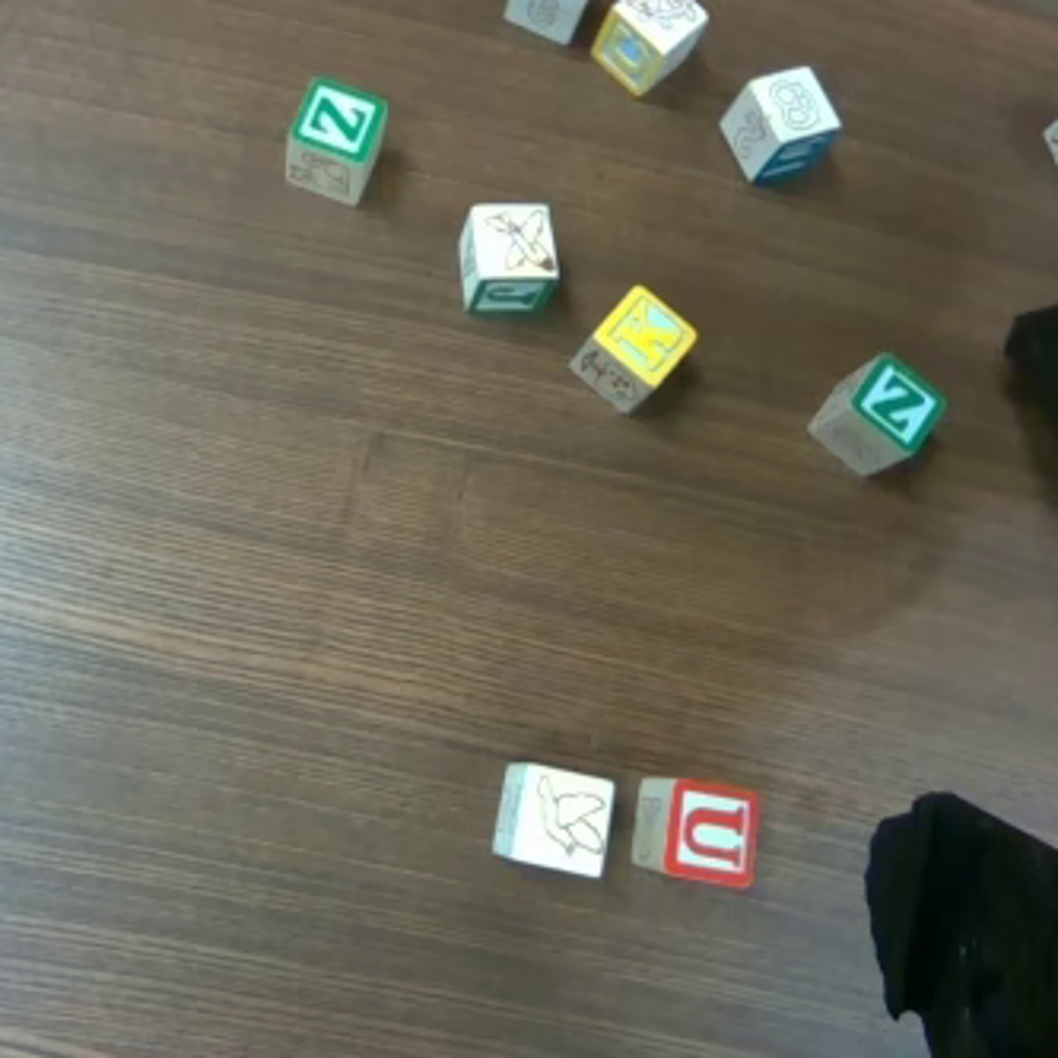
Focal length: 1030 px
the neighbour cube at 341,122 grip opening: 32 mm.
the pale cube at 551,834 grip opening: 34 mm.
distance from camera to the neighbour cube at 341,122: 383 mm.
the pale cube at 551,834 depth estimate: 327 mm.
